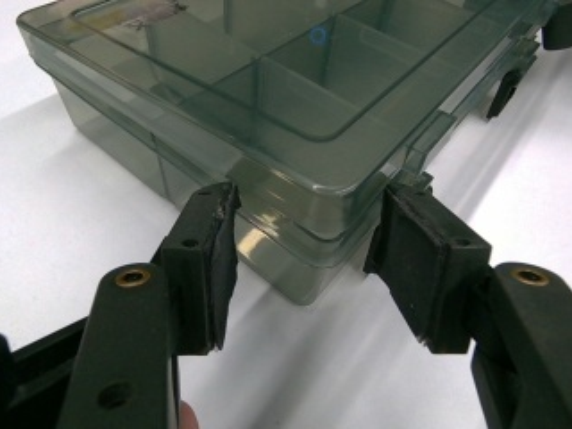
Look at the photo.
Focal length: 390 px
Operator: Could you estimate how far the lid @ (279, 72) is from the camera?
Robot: Approximately 12.2 centimetres.
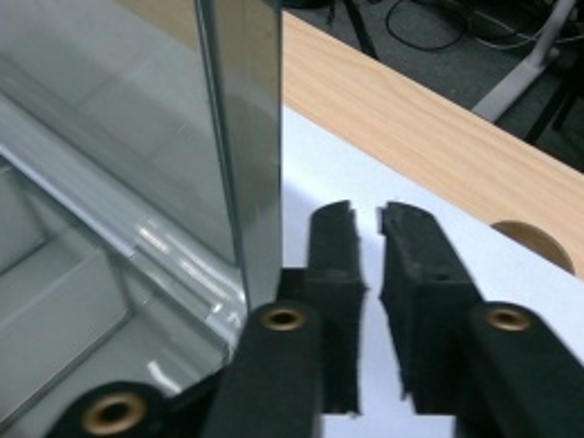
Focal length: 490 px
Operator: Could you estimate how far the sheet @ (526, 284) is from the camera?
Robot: Approximately 19.8 centimetres.
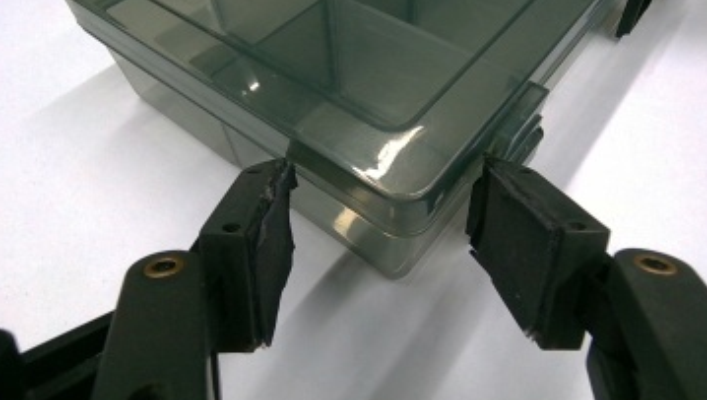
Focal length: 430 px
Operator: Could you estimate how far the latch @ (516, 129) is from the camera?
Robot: Approximately 9.2 centimetres.
